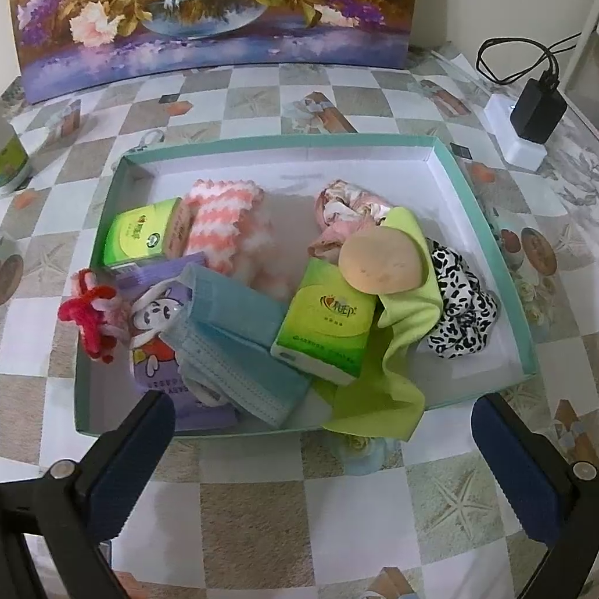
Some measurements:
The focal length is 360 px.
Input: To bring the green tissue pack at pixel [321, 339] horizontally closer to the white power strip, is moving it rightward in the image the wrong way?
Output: no
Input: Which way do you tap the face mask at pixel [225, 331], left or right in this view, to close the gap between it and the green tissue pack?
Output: right
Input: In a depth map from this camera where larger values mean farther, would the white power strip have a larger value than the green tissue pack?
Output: yes
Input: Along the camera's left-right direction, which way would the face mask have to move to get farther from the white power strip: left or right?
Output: left
